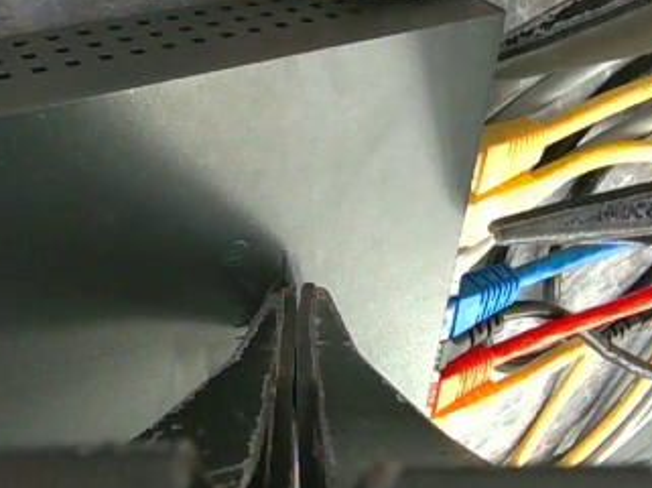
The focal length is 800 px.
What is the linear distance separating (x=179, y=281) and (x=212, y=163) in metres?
0.022

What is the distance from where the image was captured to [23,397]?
0.420 feet

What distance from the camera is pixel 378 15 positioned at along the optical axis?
0.134 meters

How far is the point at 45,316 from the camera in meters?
0.121

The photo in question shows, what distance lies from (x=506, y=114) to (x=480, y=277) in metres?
0.043

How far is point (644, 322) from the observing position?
1.116 feet

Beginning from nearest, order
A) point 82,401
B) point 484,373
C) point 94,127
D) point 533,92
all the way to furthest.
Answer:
1. point 94,127
2. point 82,401
3. point 533,92
4. point 484,373

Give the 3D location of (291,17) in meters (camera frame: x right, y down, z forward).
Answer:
(-0.006, -0.037, 0.130)

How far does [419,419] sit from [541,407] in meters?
0.279

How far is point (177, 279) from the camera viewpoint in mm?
133

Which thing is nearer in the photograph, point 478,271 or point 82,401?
point 82,401

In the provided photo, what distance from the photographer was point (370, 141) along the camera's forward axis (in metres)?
0.141

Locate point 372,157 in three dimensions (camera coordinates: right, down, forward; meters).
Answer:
(0.008, -0.016, 0.143)

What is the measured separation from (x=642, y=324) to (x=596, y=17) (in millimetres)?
222

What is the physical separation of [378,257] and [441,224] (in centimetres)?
1.6

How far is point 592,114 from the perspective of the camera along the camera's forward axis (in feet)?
0.665

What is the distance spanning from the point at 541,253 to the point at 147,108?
16.7 cm

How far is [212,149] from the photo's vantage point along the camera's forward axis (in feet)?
0.400

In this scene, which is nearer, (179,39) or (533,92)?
(179,39)

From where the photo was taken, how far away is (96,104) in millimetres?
107

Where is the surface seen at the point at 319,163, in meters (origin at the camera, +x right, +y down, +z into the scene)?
(-0.001, -0.014, 0.137)

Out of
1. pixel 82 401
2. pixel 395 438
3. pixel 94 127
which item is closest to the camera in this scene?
pixel 395 438
